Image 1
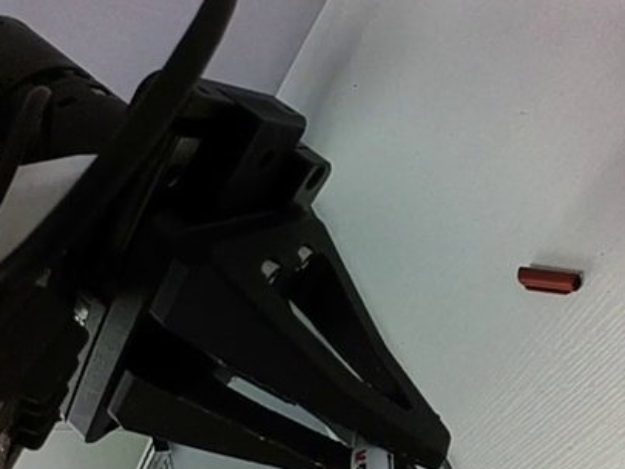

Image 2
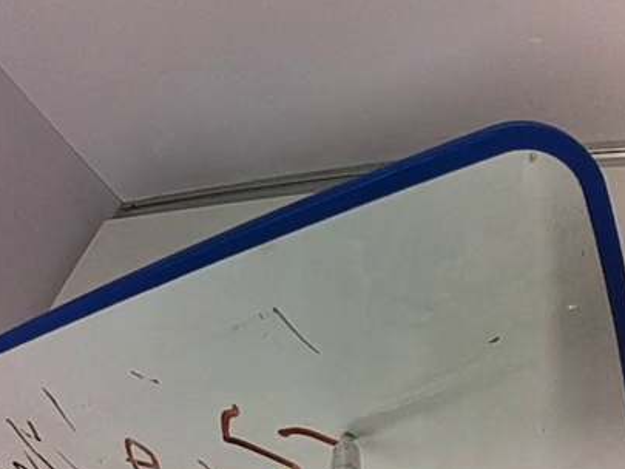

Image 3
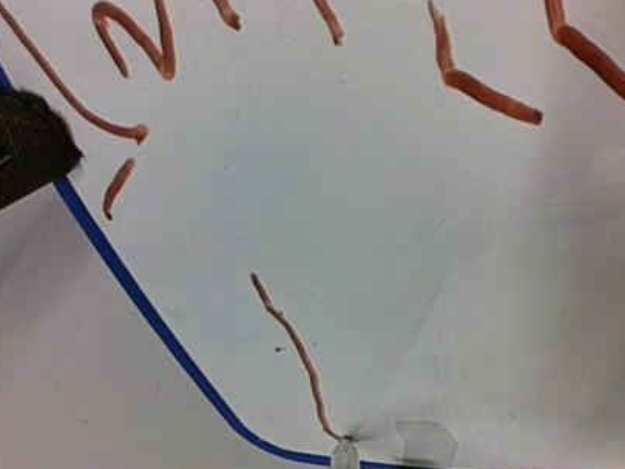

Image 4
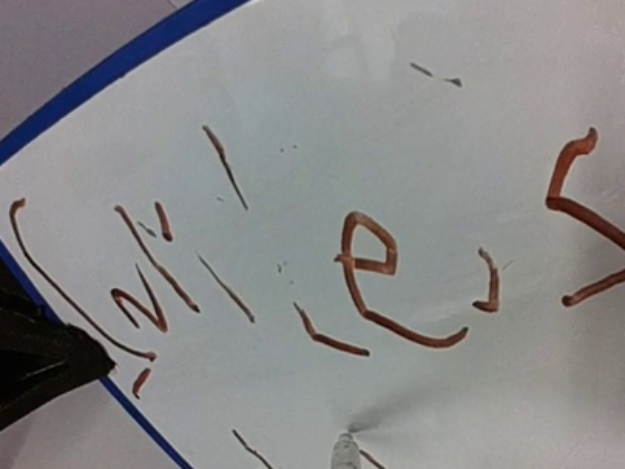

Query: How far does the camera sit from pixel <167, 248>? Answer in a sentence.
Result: The image puts pixel <167, 248> at a depth of 14.0 cm.
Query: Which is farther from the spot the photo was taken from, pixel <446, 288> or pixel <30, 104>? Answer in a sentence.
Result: Given pixel <446, 288> and pixel <30, 104>, the farther one from the lens is pixel <30, 104>.
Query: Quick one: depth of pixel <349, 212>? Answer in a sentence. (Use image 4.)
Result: Pixel <349, 212> has a depth from the camera of 11.6 cm.
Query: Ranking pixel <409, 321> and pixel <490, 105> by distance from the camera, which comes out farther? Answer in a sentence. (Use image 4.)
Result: Depth comparison of pixel <409, 321> and pixel <490, 105>: the farther is pixel <409, 321>.
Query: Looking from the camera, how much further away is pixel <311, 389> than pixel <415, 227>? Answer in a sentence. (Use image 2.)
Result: Relative to pixel <415, 227>, pixel <311, 389> is further back by 2.8 cm.
